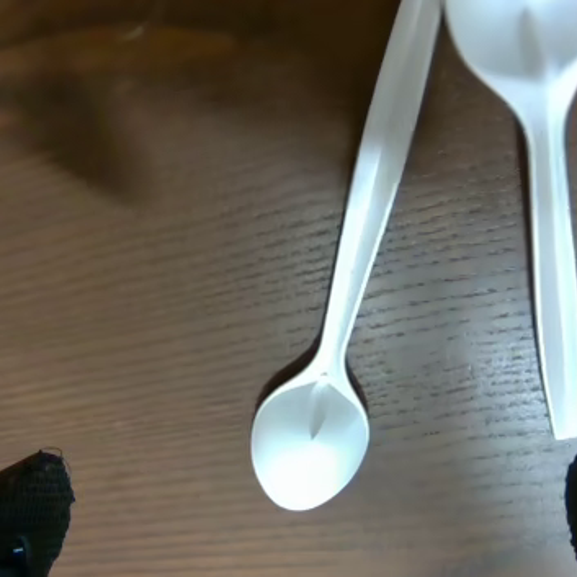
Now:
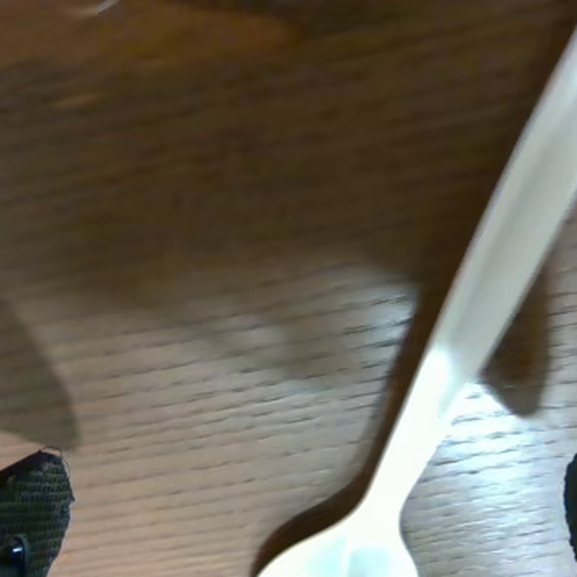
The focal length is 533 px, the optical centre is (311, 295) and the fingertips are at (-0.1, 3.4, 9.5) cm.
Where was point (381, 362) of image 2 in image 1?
[319, 246]
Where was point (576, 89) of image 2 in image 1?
[403, 56]
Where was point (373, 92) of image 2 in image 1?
[289, 67]
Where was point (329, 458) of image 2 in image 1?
[295, 322]
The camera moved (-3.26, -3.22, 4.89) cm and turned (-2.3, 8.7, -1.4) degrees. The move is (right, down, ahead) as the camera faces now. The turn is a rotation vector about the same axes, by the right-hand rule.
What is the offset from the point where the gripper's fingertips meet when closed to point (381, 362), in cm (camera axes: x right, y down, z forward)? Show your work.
Same point in image 1: (319, 246)
Lens distortion: small
Corrected for the turn = (319, 246) rotated by (2.3, -8.7, 1.4) degrees = (239, 223)
Disparity in x = 239 - 381 = -142 px
Pixels from centre = 239 - 311 = -72 px
Depth = (focal length · move right - pixels from centre · move ahead) / disparity = (533 · (-3.26) - (-72) · 4.89) / (-142) = (-1737.58 - (-352.08)) / (-142) = -1385.5 / (-142) = 9.8 cm
Right of the camera = (x - centre x) · depth / focal length = (381 - 311) · 9.8 / 533 = 1.3 cm
Down from the camera = (y - centre y) · depth / focal length = (362 - 295) · 9.8 / 533 = 1.2 cm
From the fingertips = (right, down, depth) - fingertips = (1.3, 1.2, 9.8) - (-0.1, 3.4, 9.5) = (1.4, -2.2, 0.3) cm
Between the fingers? no
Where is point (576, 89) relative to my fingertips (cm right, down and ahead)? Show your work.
Same point in image 1: (403, 56)
Lens distortion: small
Corrected for the turn = (403, 56) rotated by (2.3, -8.7, 1.4) degrees = (328, 35)
Disparity in x = 328 - 576 = -248 px
Pixels from centre = 328 - 311 = 17 px
Depth = (focal length · move right - pixels from centre · move ahead) / disparity = (533 · (-3.26) - 17 · 4.89) / (-248) = (-1737.58 - 83.13) / (-248) = -1820.71 / (-248) = 7.3 cm
Right of the camera = (x - centre x) · depth / focal length = (576 - 311) · 7.3 / 533 = 3.6 cm
Down from the camera = (y - centre y) · depth / focal length = (89 - 295) · 7.3 / 533 = -2.8 cm
From the fingertips = (right, down, depth) - fingertips = (3.6, -2.8, 7.3) - (-0.1, 3.4, 9.5) = (3.7, -6.2, -2.2) cm
Between the fingers? no
